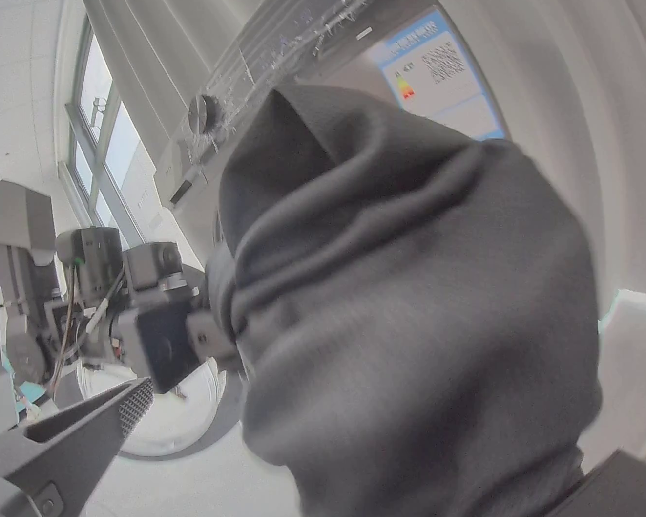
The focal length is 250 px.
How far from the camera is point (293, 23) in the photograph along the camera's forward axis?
0.605ft

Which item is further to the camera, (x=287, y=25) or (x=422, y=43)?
(x=287, y=25)

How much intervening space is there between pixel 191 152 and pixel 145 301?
302mm

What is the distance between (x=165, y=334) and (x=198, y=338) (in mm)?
19

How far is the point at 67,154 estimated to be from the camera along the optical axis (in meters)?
2.252

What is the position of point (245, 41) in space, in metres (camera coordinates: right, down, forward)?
(-0.075, -0.245, 0.220)

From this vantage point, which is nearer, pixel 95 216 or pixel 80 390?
pixel 80 390

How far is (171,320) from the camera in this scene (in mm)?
126

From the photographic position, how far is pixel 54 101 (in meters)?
1.419

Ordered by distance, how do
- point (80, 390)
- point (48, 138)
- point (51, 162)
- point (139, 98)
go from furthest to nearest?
point (51, 162), point (48, 138), point (139, 98), point (80, 390)

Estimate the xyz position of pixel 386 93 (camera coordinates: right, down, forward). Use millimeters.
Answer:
(59, -138, 194)

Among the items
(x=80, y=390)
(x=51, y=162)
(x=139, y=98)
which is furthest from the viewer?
(x=51, y=162)

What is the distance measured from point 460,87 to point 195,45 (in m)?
0.952

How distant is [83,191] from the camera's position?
259.6cm

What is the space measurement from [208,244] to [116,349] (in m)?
0.366

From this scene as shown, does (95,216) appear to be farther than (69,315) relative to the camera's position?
Yes

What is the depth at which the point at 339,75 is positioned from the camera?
201mm

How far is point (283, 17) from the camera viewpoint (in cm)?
18.6

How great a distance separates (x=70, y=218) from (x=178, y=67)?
3.673 metres

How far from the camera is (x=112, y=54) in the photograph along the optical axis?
2.587 ft

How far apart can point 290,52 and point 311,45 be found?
2.4cm

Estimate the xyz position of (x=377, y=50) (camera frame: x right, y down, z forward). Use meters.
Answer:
(0.053, -0.171, 0.176)

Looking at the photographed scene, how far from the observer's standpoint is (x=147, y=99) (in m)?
0.851
